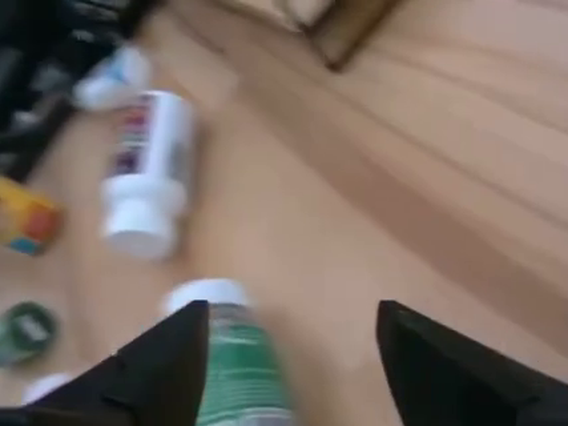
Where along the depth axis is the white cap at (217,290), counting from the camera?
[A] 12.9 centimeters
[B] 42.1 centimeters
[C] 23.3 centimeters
[C] 23.3 centimeters
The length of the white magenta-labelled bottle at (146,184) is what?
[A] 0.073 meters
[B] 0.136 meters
[B] 0.136 meters
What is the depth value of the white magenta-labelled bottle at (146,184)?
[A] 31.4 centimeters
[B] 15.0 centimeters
[A] 31.4 centimeters
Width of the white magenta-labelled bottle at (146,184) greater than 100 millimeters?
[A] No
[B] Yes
[A] No
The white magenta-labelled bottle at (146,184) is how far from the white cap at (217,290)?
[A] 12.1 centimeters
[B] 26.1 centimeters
[A] 12.1 centimeters
